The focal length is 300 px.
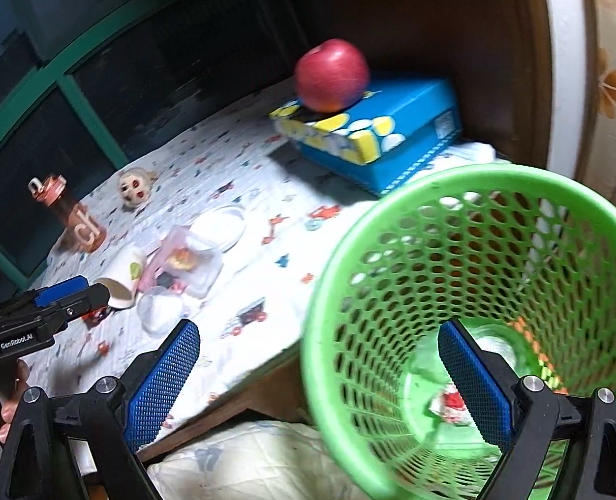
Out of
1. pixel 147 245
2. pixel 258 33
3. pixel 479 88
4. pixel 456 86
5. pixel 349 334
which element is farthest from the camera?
pixel 258 33

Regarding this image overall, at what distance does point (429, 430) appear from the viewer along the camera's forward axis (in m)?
0.297

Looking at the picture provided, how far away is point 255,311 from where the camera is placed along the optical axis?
294 millimetres

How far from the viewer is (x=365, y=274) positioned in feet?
0.805

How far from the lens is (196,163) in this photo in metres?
0.649

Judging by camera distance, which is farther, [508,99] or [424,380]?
[424,380]

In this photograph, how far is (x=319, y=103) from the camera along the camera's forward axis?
0.310 meters

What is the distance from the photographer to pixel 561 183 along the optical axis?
0.589 ft

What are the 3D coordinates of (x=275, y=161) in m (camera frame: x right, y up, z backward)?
(-0.056, 0.149, -0.493)

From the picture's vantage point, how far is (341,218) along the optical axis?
0.327 meters

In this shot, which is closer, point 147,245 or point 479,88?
point 479,88

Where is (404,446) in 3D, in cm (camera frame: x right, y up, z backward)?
(8.2, -17.3, -21.6)

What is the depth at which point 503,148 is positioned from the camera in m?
0.287

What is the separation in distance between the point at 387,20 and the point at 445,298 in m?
0.366

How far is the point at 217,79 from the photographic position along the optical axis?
2.468 ft

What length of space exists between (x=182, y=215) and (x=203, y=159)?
202mm

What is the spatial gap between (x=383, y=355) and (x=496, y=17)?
0.357 metres

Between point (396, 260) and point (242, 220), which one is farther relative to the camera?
point (242, 220)

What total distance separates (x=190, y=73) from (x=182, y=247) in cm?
60.7

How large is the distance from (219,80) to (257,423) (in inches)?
33.46

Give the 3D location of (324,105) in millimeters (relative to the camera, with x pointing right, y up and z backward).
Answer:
(18, 160, -311)

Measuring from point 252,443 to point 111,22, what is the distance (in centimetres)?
95.8

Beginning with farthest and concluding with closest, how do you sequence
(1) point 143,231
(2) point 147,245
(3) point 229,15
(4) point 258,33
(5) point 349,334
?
(4) point 258,33 > (3) point 229,15 > (1) point 143,231 > (2) point 147,245 > (5) point 349,334
